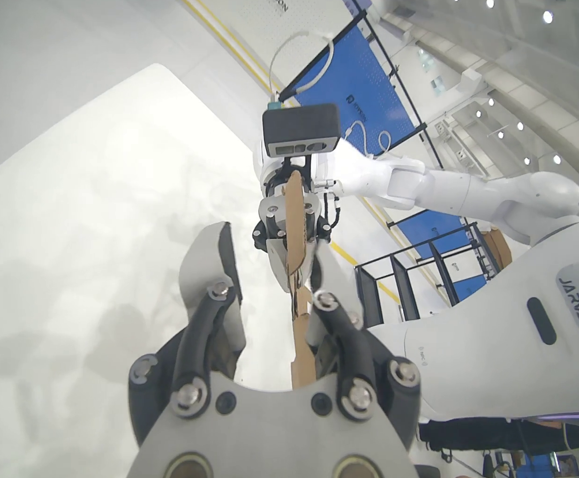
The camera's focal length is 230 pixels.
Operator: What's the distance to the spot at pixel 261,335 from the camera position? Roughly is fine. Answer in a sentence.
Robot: Relative to the camera, the spot at pixel 261,335 sits at a depth of 17 in.
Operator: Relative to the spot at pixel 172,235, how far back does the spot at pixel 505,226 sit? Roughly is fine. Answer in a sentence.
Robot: The distance from the camera to the spot at pixel 505,226 exceeds that to the spot at pixel 172,235 by 5 in.
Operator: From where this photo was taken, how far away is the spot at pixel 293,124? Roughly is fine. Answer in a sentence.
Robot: From where the picture was taken, the spot at pixel 293,124 is about 8 in away.
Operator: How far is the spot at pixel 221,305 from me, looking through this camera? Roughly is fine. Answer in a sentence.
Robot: The camera sees the spot at pixel 221,305 at a depth of 3 in.
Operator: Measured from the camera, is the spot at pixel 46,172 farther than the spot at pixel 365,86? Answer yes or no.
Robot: no
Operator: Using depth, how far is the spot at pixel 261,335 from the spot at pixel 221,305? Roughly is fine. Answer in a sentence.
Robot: The vector from the spot at pixel 261,335 to the spot at pixel 221,305 has a length of 15 in.
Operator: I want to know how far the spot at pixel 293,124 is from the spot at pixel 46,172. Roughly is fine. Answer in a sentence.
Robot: The distance from the spot at pixel 293,124 to the spot at pixel 46,172 is 12 in.
